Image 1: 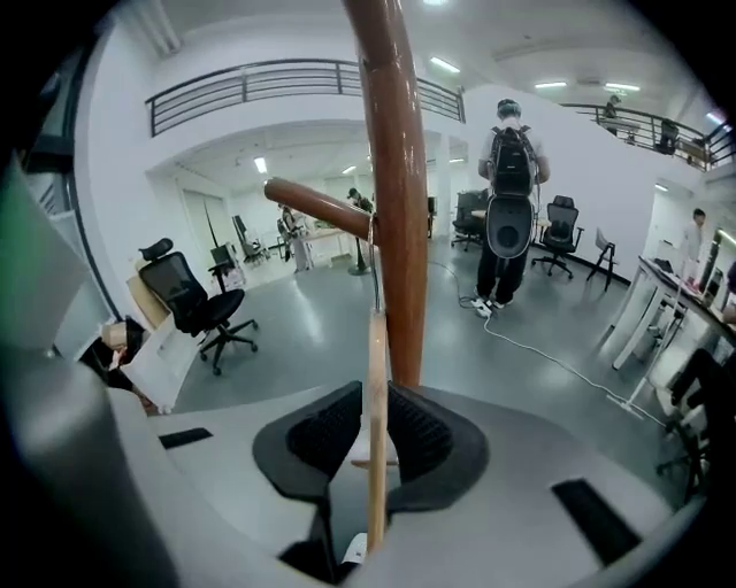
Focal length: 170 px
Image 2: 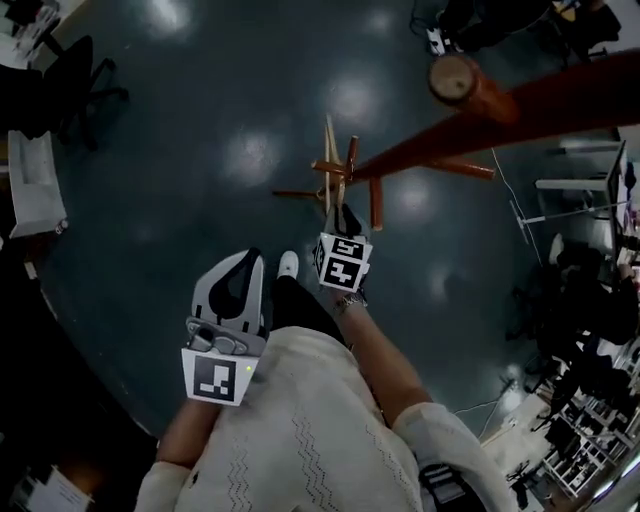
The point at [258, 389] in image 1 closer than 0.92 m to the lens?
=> No.
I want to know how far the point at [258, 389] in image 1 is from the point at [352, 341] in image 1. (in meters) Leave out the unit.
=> 0.91
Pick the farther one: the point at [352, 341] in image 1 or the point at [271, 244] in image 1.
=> point at [271, 244] in image 1
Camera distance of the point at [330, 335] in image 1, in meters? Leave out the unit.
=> 1.66
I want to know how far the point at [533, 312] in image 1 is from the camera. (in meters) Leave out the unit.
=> 1.48
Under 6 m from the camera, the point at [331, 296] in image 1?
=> Yes.
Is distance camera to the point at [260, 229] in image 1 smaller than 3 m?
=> No.
